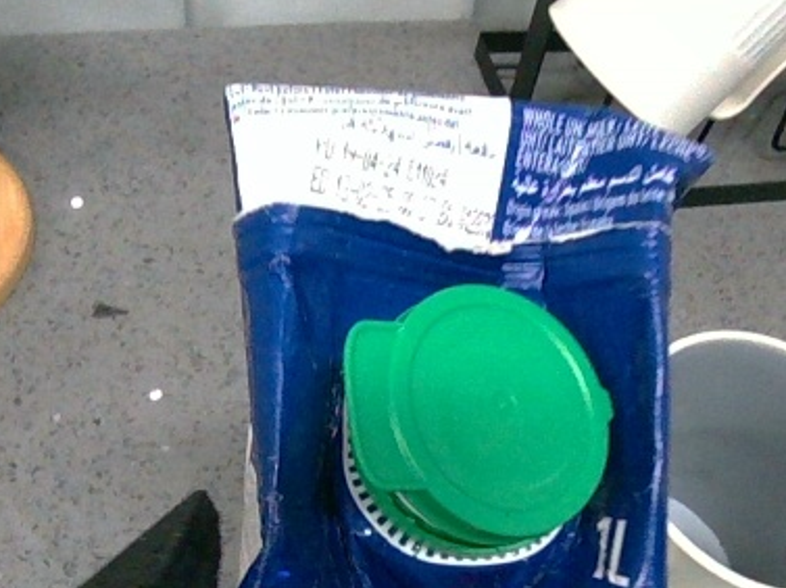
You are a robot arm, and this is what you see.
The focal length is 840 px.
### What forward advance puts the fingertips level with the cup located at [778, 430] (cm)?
~13.4 cm

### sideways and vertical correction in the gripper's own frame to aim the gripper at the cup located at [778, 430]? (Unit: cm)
10.0 cm to the right / 7.6 cm down

